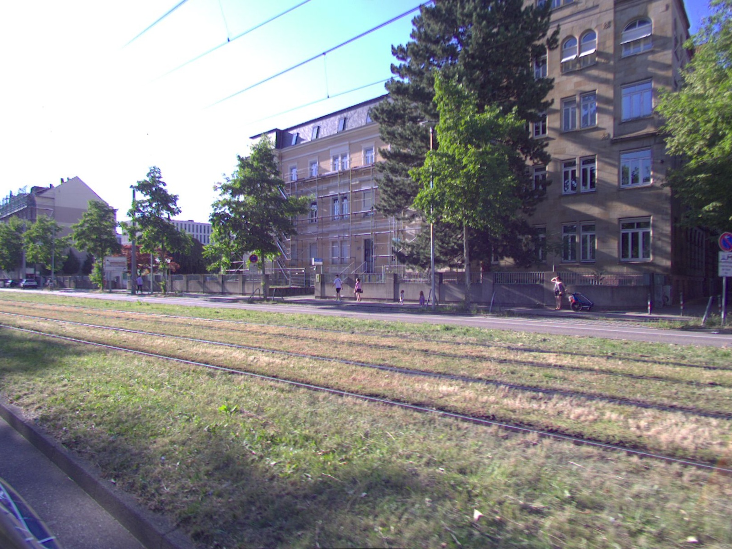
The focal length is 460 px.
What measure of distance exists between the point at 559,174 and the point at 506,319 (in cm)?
1599

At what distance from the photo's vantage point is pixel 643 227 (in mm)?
27842

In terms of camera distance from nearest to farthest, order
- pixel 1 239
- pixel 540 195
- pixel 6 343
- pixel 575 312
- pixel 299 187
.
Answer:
pixel 6 343 → pixel 575 312 → pixel 540 195 → pixel 299 187 → pixel 1 239

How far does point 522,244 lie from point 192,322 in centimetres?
2192

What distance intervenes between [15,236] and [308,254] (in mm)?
60819

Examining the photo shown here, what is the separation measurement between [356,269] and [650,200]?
80.6 ft

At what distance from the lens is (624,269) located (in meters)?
27.6

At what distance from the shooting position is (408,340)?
10.3 metres

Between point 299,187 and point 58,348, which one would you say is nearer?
point 58,348

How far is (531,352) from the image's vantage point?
333 inches

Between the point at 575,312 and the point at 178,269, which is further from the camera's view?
the point at 178,269

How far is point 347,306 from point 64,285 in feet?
216

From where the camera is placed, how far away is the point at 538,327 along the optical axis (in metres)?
15.7

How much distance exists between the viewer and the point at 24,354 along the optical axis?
8014mm

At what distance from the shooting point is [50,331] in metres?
11.4

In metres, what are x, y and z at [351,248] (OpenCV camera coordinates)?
(-1.42, -2.45, 43.91)

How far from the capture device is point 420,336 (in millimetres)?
10840

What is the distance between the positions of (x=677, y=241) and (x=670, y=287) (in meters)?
6.33

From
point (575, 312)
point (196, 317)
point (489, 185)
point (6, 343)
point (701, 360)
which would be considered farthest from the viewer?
point (575, 312)

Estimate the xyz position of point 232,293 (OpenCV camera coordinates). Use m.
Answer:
(-12.10, 1.67, 41.48)

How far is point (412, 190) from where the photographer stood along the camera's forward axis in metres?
28.1

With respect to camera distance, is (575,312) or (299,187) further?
(299,187)

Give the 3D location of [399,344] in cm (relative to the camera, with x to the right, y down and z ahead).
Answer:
(67, 137, 919)
